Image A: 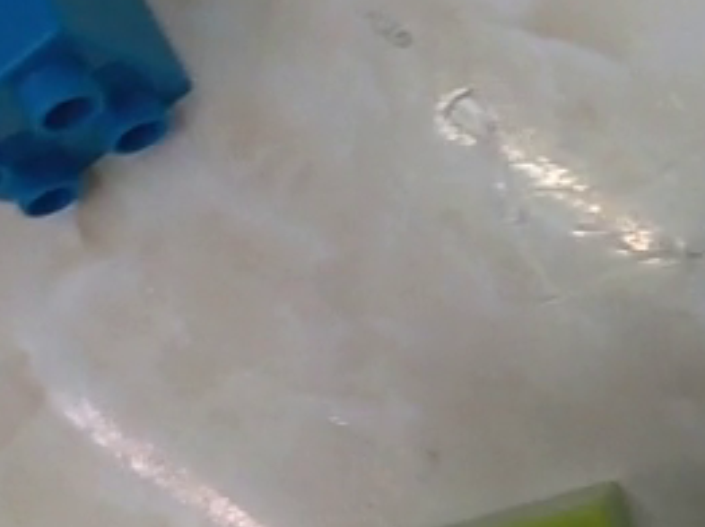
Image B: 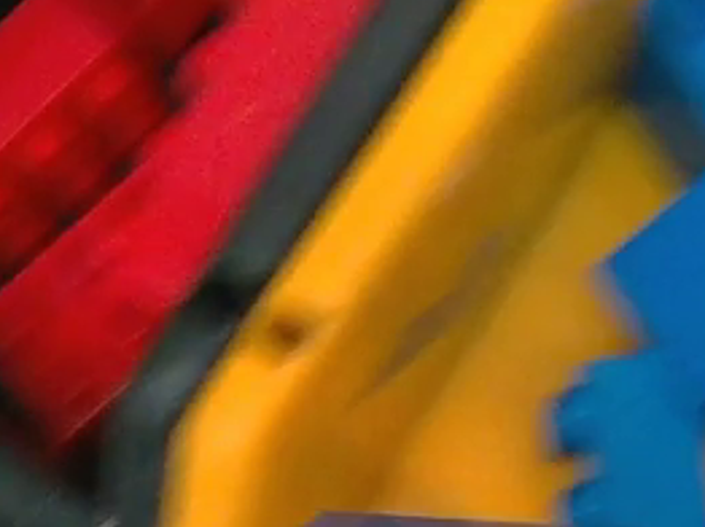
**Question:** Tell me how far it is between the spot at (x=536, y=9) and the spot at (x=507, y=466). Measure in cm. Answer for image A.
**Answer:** Close to 5.9 cm.

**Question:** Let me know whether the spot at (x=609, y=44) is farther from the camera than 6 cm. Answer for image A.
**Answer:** Yes

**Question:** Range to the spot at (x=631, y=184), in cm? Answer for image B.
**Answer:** The camera is 21.3 cm from the spot at (x=631, y=184).

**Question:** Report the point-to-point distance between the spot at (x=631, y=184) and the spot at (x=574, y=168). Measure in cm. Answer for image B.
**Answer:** About 1.3 cm.

